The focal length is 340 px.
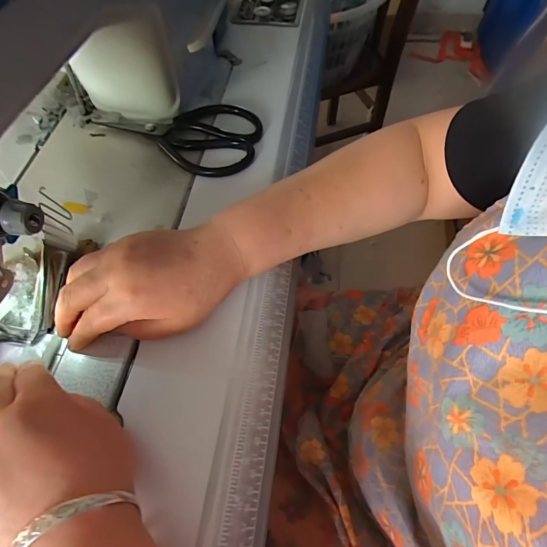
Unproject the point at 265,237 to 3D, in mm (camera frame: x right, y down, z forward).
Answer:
(-6, -28, 264)

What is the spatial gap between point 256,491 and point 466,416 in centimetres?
14.3

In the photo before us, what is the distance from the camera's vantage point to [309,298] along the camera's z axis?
1.509ft

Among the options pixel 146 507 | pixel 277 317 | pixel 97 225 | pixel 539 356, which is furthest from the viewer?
pixel 97 225

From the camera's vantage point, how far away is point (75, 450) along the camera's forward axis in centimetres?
18.4

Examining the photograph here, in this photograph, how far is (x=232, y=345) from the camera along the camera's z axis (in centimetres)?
27.5

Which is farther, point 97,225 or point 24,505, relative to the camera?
point 97,225

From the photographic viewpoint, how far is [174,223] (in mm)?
332

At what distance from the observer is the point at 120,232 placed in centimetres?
32.1

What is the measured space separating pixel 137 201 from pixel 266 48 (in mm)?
289

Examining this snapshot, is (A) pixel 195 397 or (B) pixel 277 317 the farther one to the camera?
(B) pixel 277 317

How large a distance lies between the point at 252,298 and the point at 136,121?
0.261 m

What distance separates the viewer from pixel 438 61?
196.6 cm

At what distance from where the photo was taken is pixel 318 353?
43.1 cm

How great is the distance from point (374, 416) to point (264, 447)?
0.132 metres

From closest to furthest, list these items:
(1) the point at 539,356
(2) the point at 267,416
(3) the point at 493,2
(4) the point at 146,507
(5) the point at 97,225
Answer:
1. (1) the point at 539,356
2. (4) the point at 146,507
3. (2) the point at 267,416
4. (5) the point at 97,225
5. (3) the point at 493,2

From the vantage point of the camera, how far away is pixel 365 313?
43.3 cm

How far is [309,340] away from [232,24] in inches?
18.21

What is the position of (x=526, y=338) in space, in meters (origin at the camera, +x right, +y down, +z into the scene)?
(0.126, 0.032, 0.171)

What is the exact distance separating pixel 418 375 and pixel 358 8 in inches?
34.06

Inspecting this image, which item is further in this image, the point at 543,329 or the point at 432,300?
the point at 432,300

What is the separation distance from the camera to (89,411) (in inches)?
8.29

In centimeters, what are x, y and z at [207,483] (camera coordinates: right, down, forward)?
(-4.3, 13.6, 22.2)
